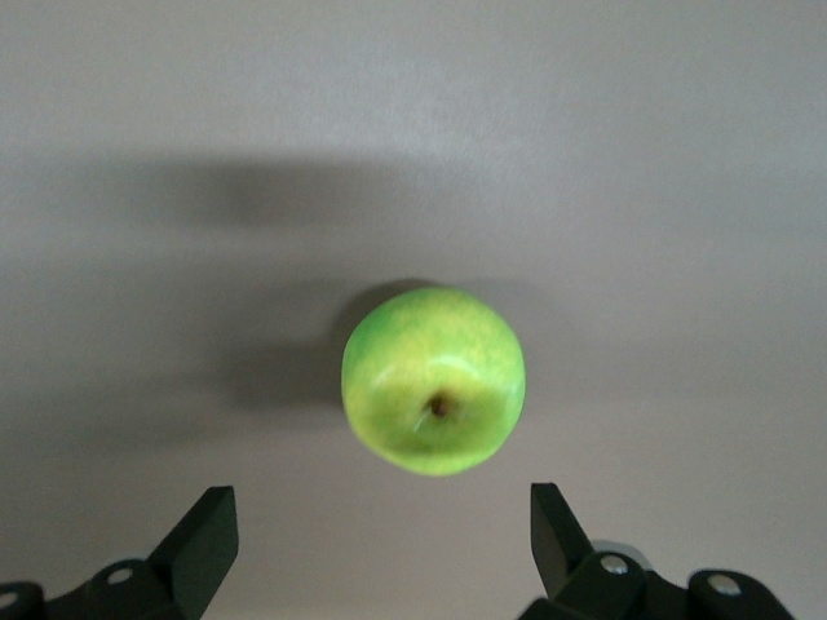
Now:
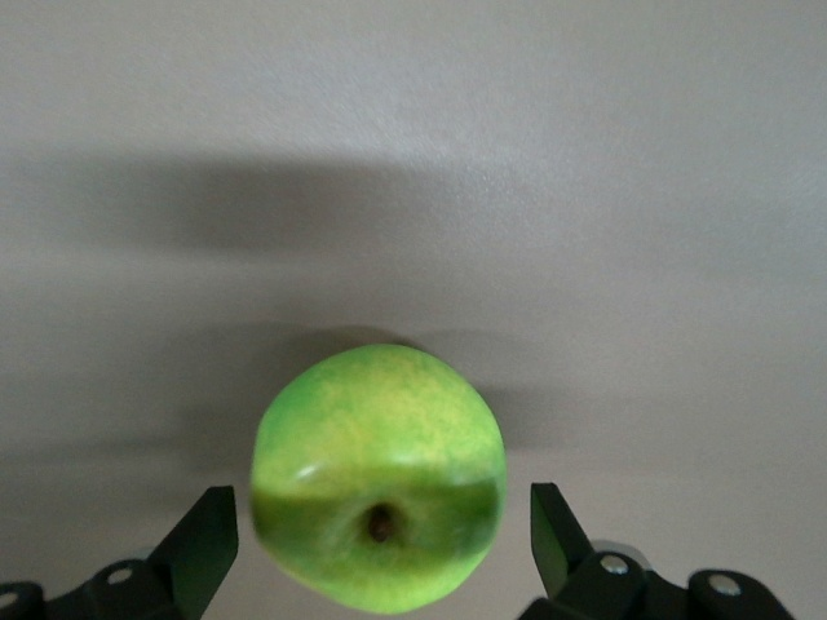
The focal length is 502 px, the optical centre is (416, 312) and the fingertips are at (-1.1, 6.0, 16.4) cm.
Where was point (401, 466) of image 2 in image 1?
[454, 363]
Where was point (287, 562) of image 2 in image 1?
[375, 435]
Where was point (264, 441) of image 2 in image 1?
[355, 353]
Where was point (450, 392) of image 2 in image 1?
[484, 314]
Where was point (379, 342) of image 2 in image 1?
[426, 286]
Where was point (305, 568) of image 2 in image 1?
[389, 438]
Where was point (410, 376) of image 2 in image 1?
[455, 304]
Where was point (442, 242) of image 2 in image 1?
[467, 212]
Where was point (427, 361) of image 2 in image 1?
[465, 295]
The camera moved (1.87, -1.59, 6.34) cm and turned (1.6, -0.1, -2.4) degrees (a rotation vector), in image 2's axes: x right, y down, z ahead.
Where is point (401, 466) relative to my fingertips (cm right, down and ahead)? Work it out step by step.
Match in image 1: (454, 363)
Lens distortion: small
With the camera's turn undone = (454, 363) rotated by (-1.6, 0.1, 2.4) degrees = (453, 379)
Disparity in y = 379 - 466 = -87 px
Pixels from centre = 379 - 312 = 67 px
Depth = (focal length * move down - pixels from centre * move ahead) / disparity = (502 * (-1.59) - 67 * 6.34) / (-87) = (-798.18 - 424.78) / (-87) = -1222.96 / (-87) = 14.1 cm
Right of the camera = (x - centre x) * depth / focal length = (401 - 416) * 14.1 / 502 = -0.4 cm
Down from the camera = (y - centre y) * depth / focal length = (466 - 312) * 14.1 / 502 = 4.3 cm
Offset = (right, down, depth) - fingertips = (-0.4, 4.3, 14.1) - (-1.1, 6.0, 16.4) = (0.7, -1.7, -2.3) cm
Is that point where the fingertips would close? no
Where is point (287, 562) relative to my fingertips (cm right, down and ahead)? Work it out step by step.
Match in image 1: (375, 435)
Lens distortion: small
With the camera's turn undone = (375, 435) rotated by (-1.6, 0.1, 2.4) degrees = (370, 448)
Disparity in y = 448 - 562 = -114 px
Pixels from centre = 448 - 312 = 136 px
Depth = (focal length * move down - pixels from centre * move ahead) / disparity = (502 * (-1.59) - 136 * 6.34) / (-114) = (-798.18 - 862.24) / (-114) = -1660.42 / (-114) = 14.6 cm
Right of the camera = (x - centre x) * depth / focal length = (287 - 416) * 14.6 / 502 = -3.8 cm
Down from the camera = (y - centre y) * depth / focal length = (562 - 312) * 14.6 / 502 = 7.3 cm
Offset = (right, down, depth) - fingertips = (-3.8, 7.3, 14.6) - (-1.1, 6.0, 16.4) = (-2.7, 1.3, -1.8) cm
Is that point where the fingertips would close? maybe
